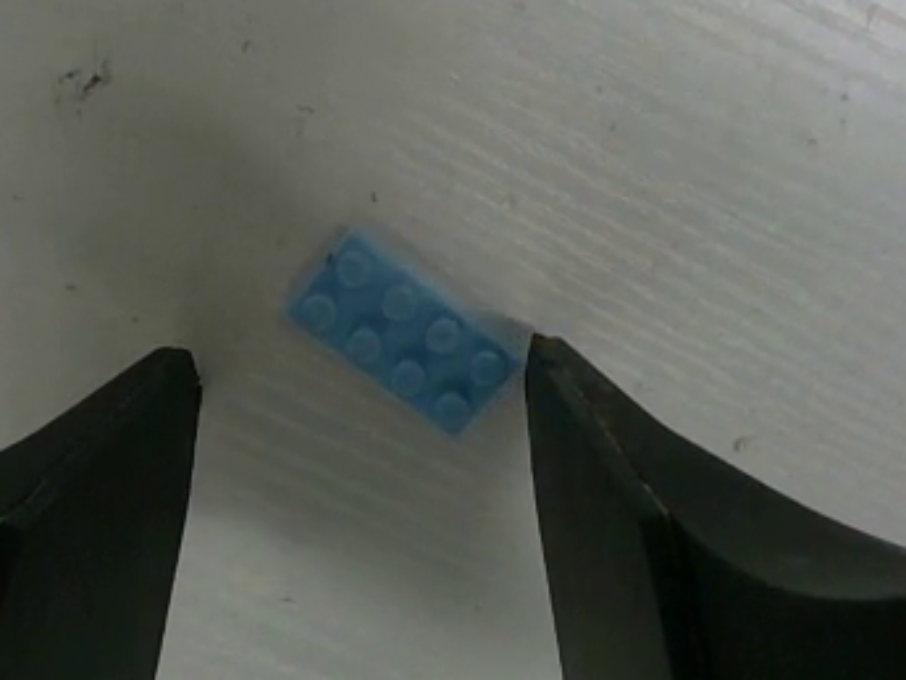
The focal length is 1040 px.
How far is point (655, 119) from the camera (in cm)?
14.5
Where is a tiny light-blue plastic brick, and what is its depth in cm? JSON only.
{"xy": [366, 303], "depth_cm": 14.9}
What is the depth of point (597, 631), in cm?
9.5
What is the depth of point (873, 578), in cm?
6.6
